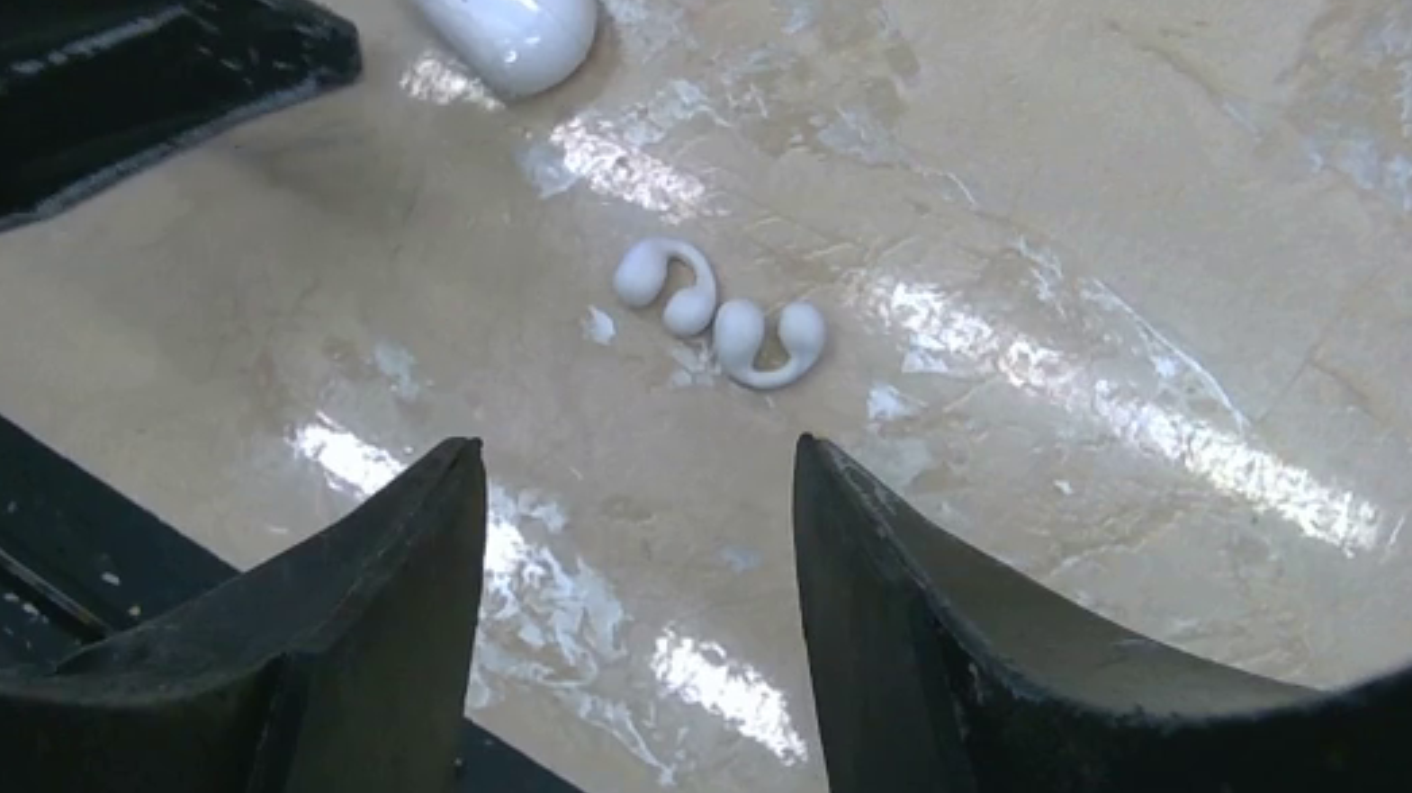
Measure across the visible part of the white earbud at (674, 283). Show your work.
Real size ~ 2.6 cm
Endpoints: (628, 255), (715, 309)
Apparent size = sqrt((715 - 628)**2 + (309 - 255)**2) = 102 px
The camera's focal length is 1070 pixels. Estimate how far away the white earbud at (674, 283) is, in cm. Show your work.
Distance from the camera = focal length * real size / apparent size = 1070 * 2.6 / 102 = 27.3 cm
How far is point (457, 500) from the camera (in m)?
0.125
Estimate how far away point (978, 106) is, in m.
0.273
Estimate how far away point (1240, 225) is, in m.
0.256
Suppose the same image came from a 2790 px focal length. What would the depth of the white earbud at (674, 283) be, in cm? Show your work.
Distance from the camera = focal length * real size / apparent size = 2790 * 2.6 / 102 = 71.1 cm
